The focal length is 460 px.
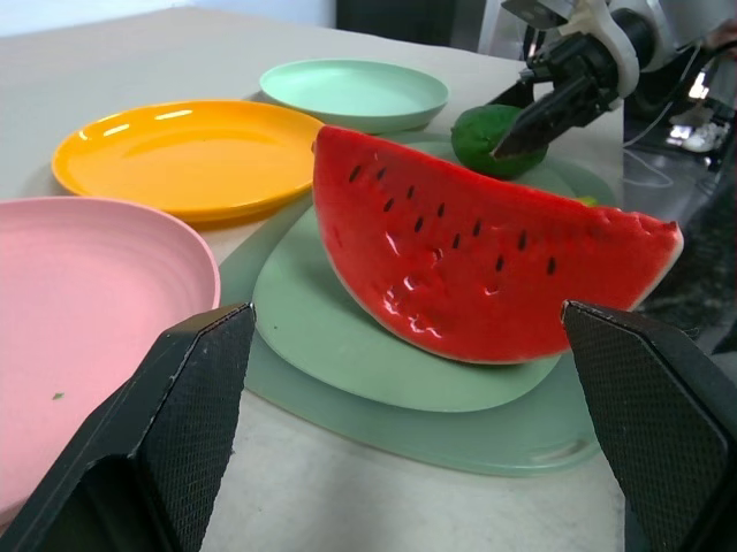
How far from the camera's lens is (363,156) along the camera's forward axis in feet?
0.663

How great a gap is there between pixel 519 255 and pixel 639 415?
0.109 meters

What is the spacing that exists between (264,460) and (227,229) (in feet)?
0.510

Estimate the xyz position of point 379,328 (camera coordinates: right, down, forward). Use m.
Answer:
(0.005, 0.024, 0.217)

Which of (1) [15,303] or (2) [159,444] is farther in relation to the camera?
(1) [15,303]

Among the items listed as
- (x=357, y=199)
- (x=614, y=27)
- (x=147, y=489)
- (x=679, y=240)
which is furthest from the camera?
(x=614, y=27)

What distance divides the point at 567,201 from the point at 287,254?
15.0cm

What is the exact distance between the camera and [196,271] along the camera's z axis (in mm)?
224

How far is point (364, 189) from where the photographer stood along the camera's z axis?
0.671 feet

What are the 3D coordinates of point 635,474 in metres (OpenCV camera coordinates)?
(0.043, 0.032, 0.074)

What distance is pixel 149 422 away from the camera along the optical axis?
0.059m

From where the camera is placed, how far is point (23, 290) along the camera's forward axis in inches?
8.67

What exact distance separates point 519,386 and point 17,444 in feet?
0.633

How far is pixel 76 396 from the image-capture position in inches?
6.98

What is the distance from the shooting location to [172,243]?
0.240 m

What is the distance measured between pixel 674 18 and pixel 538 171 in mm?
127

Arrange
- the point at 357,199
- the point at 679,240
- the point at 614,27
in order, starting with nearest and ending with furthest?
the point at 679,240 < the point at 357,199 < the point at 614,27

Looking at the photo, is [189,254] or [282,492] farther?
[189,254]

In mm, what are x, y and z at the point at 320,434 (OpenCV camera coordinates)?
(-19, 60, 174)

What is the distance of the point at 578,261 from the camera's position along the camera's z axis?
0.165m

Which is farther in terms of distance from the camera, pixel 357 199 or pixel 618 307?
pixel 357 199

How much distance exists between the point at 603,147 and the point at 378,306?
33.4cm

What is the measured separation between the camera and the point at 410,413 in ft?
0.594
